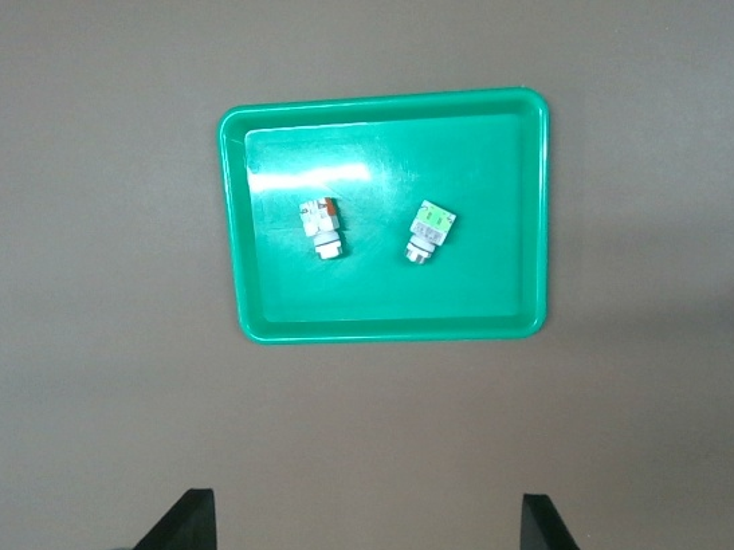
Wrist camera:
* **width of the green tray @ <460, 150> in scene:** 13.2in.
